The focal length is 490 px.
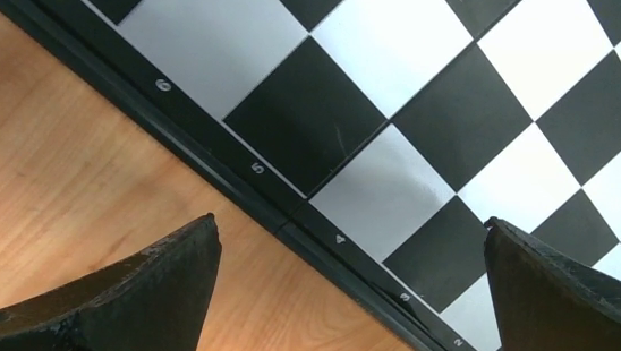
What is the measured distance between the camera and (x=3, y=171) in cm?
15.9

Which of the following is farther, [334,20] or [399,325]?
[399,325]

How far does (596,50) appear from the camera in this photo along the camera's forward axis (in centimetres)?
15.1

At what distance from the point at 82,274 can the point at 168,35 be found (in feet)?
0.30

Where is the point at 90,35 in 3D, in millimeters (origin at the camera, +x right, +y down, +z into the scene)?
(-56, -36, 129)

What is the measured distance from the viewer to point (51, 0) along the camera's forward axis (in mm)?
125

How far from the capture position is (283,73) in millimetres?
140

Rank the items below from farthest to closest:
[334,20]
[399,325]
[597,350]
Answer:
[399,325] → [334,20] → [597,350]

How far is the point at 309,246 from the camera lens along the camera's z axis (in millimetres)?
160

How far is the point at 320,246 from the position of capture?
0.16 metres

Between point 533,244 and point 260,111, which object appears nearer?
point 533,244

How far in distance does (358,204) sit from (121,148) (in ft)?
0.26

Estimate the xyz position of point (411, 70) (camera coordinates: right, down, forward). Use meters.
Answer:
(0.031, -0.032, 0.145)

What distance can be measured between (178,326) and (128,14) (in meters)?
0.08

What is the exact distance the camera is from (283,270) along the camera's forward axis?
0.616 feet

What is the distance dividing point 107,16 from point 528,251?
119mm

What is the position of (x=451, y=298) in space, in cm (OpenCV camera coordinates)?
(5.3, 4.6, 17.9)

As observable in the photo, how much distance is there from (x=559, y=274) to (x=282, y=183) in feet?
0.28

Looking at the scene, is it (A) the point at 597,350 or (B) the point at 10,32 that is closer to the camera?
(A) the point at 597,350

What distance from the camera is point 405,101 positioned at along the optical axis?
0.15 m

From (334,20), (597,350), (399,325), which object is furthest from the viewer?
(399,325)

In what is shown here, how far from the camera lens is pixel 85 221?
0.17 metres
